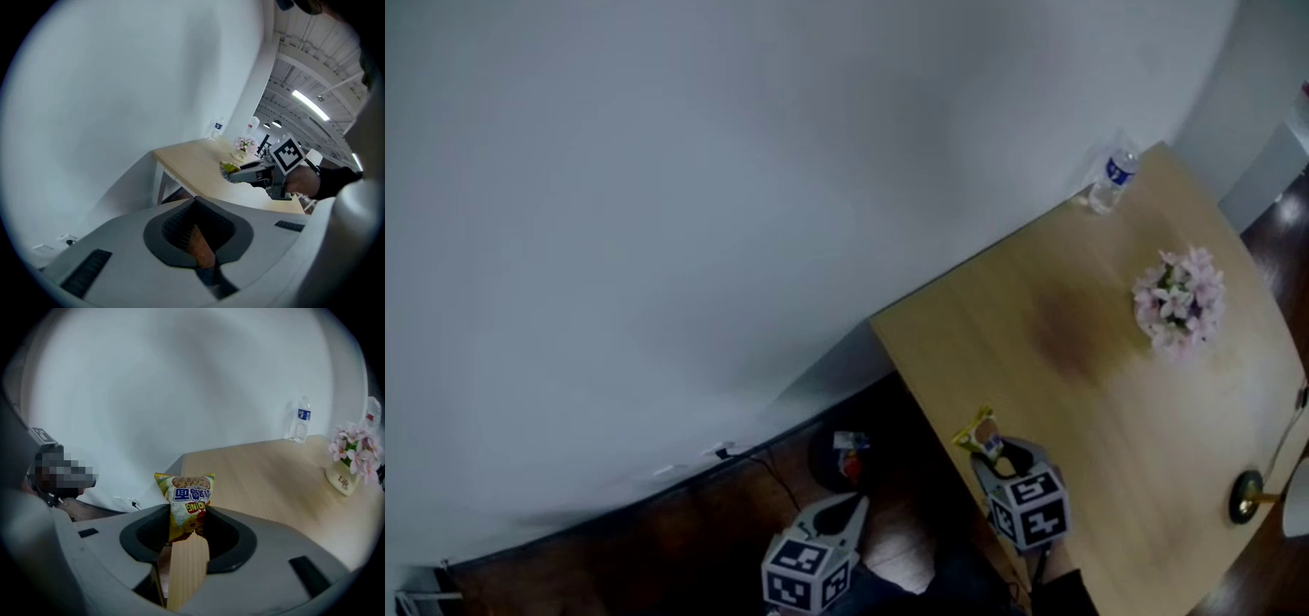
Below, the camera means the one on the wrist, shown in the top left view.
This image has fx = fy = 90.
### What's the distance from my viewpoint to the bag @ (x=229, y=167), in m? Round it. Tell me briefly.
The bag @ (x=229, y=167) lies at roughly 0.24 m from the camera.

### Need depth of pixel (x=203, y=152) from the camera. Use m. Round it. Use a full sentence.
From where the picture was taken, pixel (x=203, y=152) is about 0.51 m away.

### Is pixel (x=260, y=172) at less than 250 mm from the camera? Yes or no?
Yes.

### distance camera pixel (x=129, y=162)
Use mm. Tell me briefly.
The z-distance from the camera to pixel (x=129, y=162) is 300 mm.

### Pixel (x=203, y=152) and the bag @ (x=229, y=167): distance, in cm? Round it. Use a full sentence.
In the real scene, pixel (x=203, y=152) and the bag @ (x=229, y=167) are separated by 28 cm, point to point.

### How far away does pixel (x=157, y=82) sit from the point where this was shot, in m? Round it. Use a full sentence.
The estimated depth of pixel (x=157, y=82) from the camera is 0.23 m.

